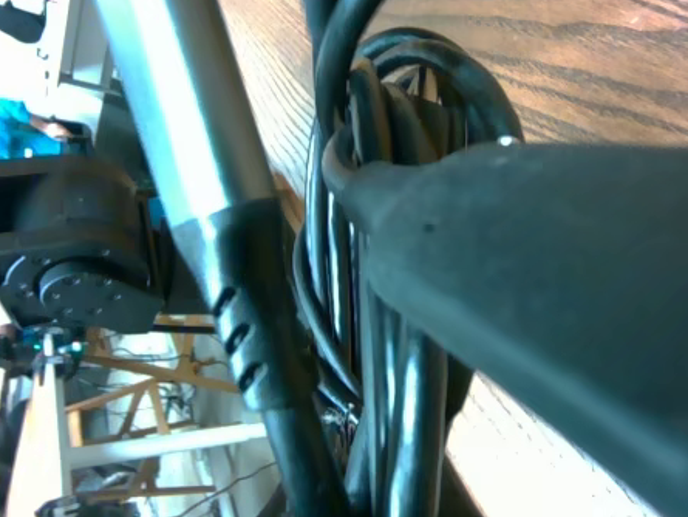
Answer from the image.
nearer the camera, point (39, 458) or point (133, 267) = point (133, 267)
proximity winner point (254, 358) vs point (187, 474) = point (254, 358)
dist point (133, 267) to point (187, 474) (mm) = 2931
